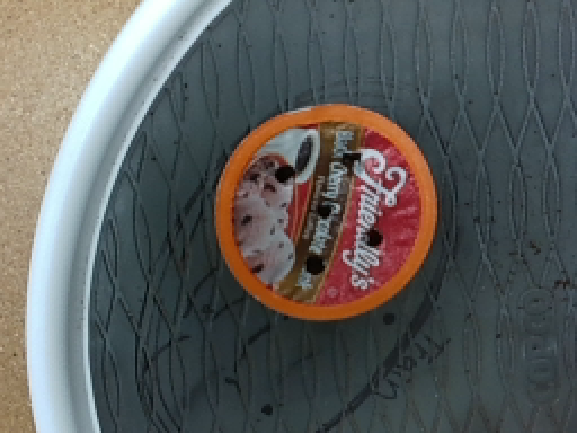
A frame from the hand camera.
<question>What's the as-the-crow-flies distance from the spot at <411, 375> to the spot at <217, 177>? (Unit: metres) Just the number.</question>
<answer>0.084</answer>
<question>Are the camera and the spot at <465, 249> separated by more than 0.5 m?</question>
<answer>nope</answer>
<question>At what distance from the camera does the spot at <354, 195> appear? (Unit: metres) Just the number.</question>
<answer>0.161</answer>
